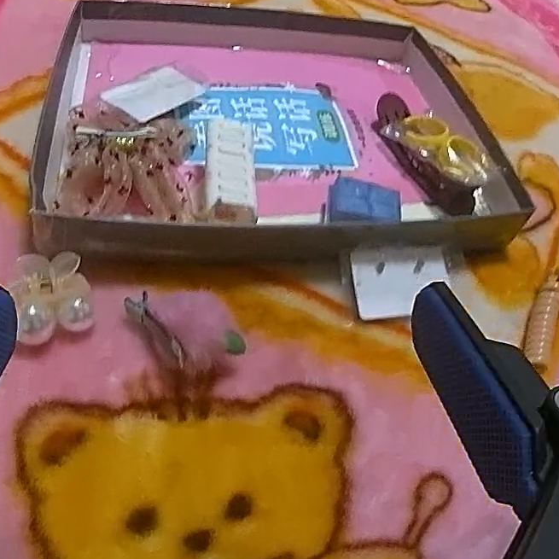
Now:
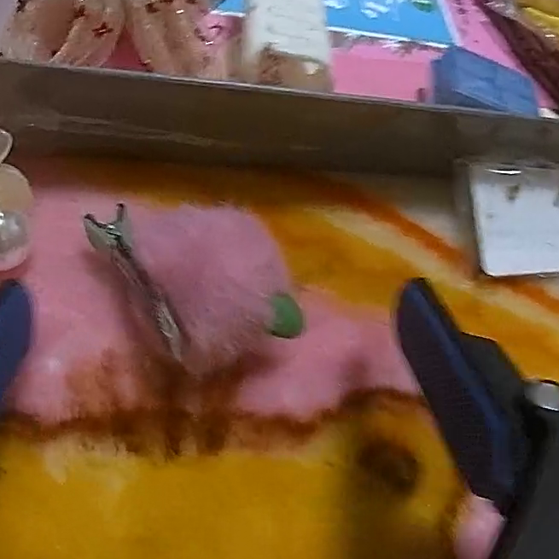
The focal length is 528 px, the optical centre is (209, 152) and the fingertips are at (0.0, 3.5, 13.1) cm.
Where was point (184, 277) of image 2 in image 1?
[183, 327]
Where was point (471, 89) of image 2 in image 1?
[350, 206]
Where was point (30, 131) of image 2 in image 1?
[87, 251]
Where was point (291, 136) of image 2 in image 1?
[236, 247]
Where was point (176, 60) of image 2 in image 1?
[165, 204]
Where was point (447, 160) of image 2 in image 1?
[336, 251]
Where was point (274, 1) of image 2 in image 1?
[222, 167]
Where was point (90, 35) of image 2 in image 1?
[116, 194]
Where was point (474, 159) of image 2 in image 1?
[354, 248]
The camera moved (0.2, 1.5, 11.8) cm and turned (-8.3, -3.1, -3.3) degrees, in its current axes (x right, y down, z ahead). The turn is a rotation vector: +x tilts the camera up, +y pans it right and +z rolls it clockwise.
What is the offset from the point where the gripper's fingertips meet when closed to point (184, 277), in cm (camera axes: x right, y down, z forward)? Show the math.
Match in image 1: (183, 327)
Lens distortion: too large to triangulate
Depth by eye: about 10.8 cm
Right of the camera = (x - centre x) * depth / focal length = (184 - 209) * 10.8 / 528 = -0.5 cm
Down from the camera = (y - centre y) * depth / focal length = (277 - 152) * 10.8 / 528 = 2.6 cm
Offset = (right, down, depth) - fingertips = (-0.5, 2.6, 10.8) - (0.0, 3.5, 13.1) = (-0.5, -0.9, -2.3) cm
Between the fingers? maybe
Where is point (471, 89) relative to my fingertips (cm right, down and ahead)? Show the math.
Match in image 1: (350, 206)
Lens distortion: too large to triangulate
Depth by eye: about 16.8 cm
Right of the camera: about 9.2 cm
Down from the camera: about -2.2 cm
Offset = (right, down, depth) - fingertips = (9.2, -2.2, 16.8) - (0.0, 3.5, 13.1) = (9.2, -5.7, 3.7) cm
Between the fingers? no
